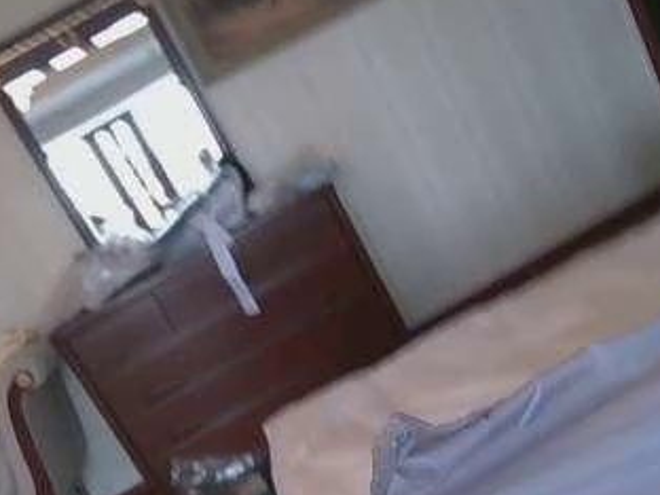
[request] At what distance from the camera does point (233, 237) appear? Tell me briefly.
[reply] The distance from the camera to point (233, 237) is 10.1 feet.
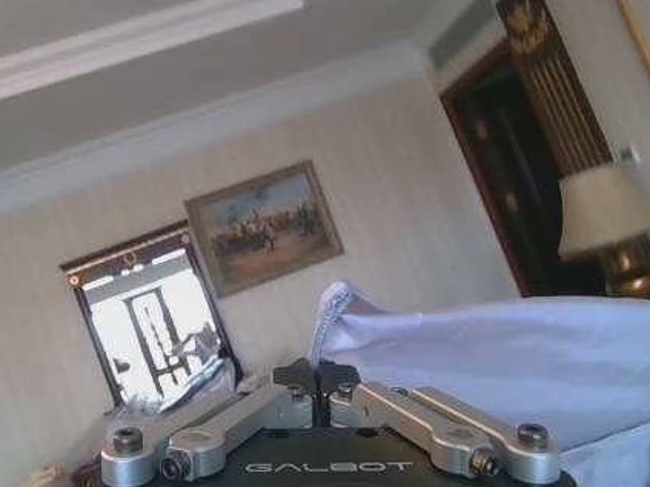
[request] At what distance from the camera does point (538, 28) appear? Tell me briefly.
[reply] The distance from the camera to point (538, 28) is 9.5 feet.
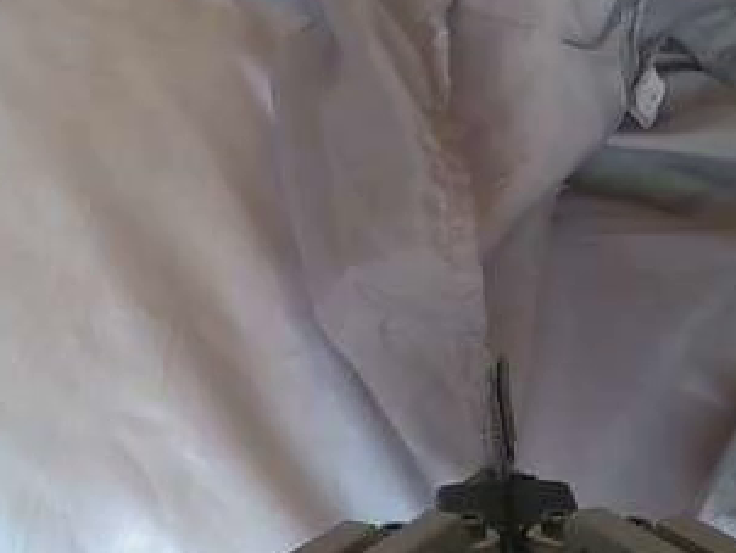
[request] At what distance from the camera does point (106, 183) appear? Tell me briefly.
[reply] The distance from the camera to point (106, 183) is 0.9 feet.
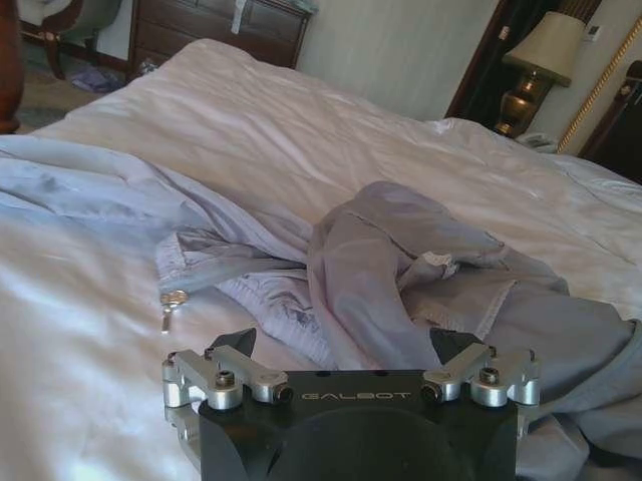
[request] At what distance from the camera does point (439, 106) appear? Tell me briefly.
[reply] The distance from the camera to point (439, 106) is 12.6 feet.
